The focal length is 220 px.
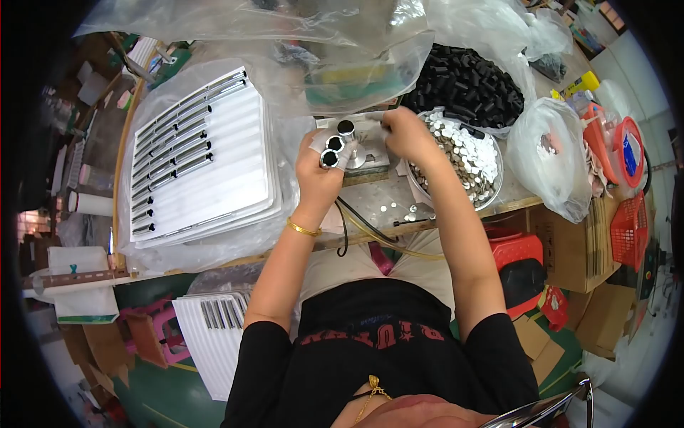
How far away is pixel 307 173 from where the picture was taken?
0.890 feet

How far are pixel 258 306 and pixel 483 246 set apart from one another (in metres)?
0.362

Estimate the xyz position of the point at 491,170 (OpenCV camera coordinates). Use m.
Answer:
(0.302, -0.117, 0.397)

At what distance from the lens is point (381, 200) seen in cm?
43.3

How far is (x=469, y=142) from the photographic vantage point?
38.5 cm

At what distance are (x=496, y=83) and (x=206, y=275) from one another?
1.063 m

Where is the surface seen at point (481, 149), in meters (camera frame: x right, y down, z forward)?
(0.272, -0.157, 0.388)

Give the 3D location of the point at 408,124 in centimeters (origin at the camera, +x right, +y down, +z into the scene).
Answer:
(8.0, -14.2, 28.5)

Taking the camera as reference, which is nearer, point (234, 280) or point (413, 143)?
point (413, 143)

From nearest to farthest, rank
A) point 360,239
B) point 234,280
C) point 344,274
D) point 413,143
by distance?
point 413,143, point 360,239, point 344,274, point 234,280

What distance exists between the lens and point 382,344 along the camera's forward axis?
0.871 ft

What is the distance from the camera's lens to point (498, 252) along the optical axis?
1.906ft

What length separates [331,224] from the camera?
1.402 ft

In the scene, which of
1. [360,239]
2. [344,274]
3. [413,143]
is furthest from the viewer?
[344,274]

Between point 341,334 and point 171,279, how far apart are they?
1.624m

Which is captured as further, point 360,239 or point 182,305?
point 182,305

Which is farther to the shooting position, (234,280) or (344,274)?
(234,280)

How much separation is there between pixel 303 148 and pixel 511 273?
65.8 cm

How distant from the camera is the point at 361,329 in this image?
306 millimetres

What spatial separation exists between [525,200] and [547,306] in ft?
3.677

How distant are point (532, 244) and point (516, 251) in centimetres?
9.1

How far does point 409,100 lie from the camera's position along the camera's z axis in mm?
399

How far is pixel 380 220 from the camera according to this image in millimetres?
431
